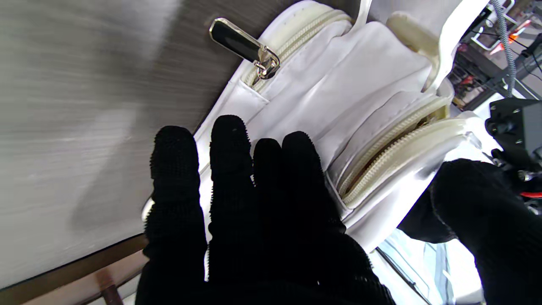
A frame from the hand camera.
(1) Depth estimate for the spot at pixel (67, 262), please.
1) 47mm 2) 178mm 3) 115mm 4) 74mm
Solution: 2
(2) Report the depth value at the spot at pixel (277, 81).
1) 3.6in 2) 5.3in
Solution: 2
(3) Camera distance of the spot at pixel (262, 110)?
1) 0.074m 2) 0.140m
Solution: 2
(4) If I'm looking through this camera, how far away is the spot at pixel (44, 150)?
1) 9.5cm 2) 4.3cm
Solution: 1
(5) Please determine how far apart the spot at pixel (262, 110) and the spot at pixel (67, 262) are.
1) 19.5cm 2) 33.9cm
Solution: 1
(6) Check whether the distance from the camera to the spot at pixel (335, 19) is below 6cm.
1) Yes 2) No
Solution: 2
